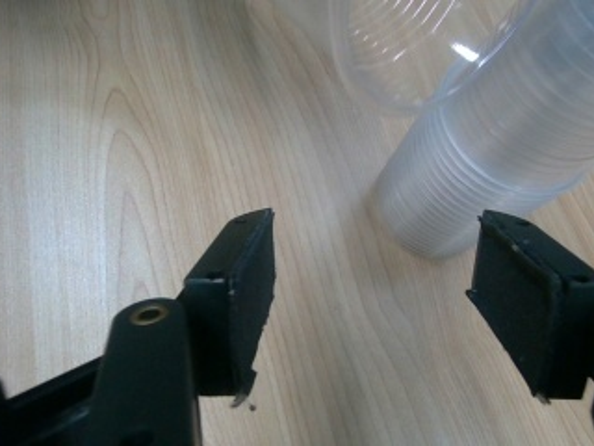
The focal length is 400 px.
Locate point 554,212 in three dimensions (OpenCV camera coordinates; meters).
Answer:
(0.172, -0.007, 0.254)

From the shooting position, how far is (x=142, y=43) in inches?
10.11

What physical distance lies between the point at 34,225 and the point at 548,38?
0.232 meters

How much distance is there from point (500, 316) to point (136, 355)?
72 mm

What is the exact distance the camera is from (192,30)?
26.5 centimetres

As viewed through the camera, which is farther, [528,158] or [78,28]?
[78,28]

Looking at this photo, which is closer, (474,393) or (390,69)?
(474,393)

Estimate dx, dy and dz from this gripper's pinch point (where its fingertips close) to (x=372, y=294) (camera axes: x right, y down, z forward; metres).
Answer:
(0.022, 0.033, 0.108)

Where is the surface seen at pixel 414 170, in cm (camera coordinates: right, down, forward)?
(5.5, -2.5, 18.4)

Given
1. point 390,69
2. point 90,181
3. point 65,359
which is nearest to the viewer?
point 65,359

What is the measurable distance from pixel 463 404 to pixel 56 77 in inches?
11.31

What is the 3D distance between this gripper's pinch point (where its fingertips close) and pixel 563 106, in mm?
75

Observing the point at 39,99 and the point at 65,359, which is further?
the point at 39,99

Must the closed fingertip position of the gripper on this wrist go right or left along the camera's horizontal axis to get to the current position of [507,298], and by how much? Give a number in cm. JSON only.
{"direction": "right", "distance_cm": 2.5}

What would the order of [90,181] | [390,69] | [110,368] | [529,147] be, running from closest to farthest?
[110,368] < [529,147] < [90,181] < [390,69]

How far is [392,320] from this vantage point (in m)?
0.215

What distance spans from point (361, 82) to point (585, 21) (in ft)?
0.583

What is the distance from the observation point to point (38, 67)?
0.241 meters

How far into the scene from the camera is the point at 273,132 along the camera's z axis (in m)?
0.247

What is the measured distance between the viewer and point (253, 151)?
9.47 inches

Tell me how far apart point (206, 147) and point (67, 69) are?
9.2 centimetres

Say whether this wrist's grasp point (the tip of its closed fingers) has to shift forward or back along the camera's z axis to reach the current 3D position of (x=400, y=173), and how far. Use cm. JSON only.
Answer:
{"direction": "forward", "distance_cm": 9.0}

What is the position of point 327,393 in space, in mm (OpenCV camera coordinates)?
(16, 84, 199)

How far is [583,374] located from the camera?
2.71 inches

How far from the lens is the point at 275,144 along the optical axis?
0.801ft

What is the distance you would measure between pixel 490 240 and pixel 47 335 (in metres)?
0.195

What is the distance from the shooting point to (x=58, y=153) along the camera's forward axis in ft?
0.737
